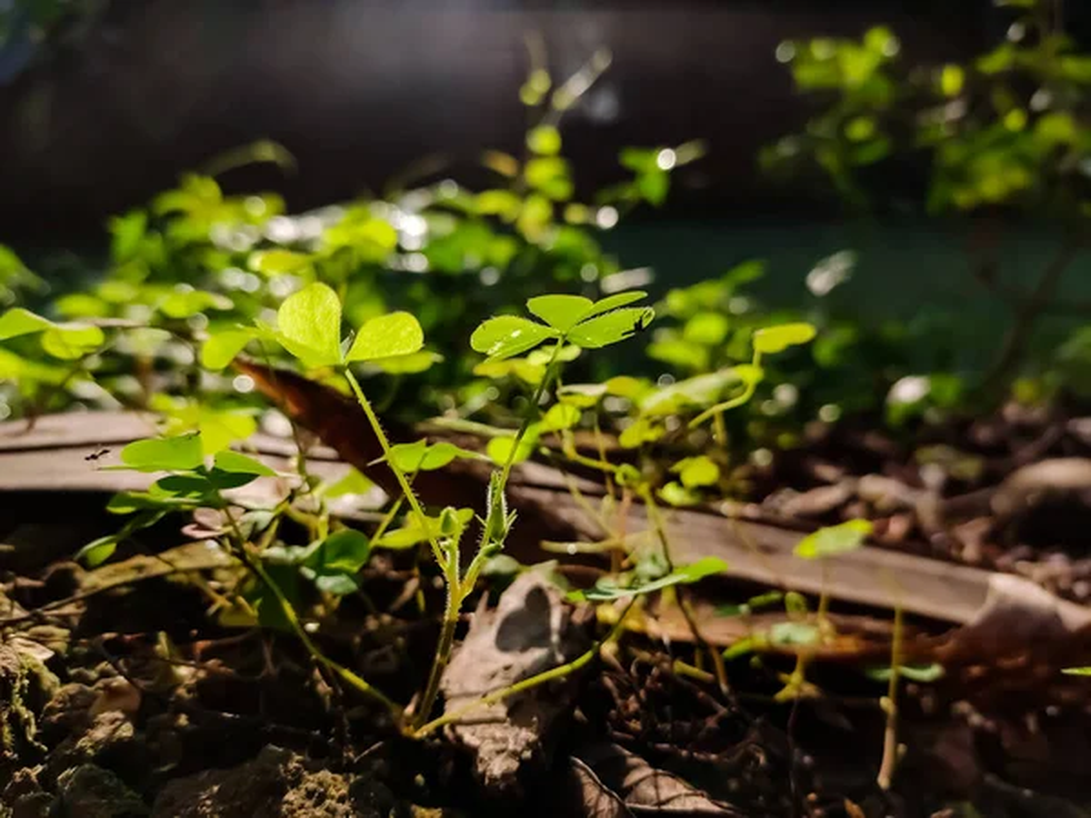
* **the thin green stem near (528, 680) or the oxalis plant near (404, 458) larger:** The oxalis plant
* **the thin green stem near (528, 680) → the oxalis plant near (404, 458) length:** 30 mm
